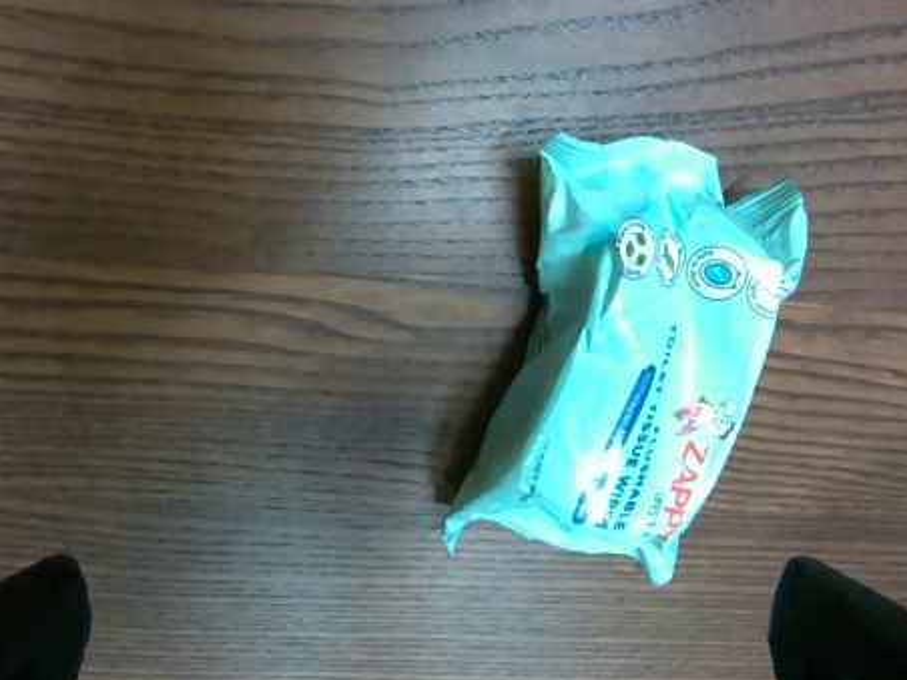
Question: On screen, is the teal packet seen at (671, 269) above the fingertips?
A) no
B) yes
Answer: B

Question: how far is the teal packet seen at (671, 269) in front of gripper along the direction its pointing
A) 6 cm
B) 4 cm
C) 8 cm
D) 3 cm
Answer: C

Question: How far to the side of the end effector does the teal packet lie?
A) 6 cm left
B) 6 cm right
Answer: B

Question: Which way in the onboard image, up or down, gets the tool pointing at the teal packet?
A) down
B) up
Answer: B

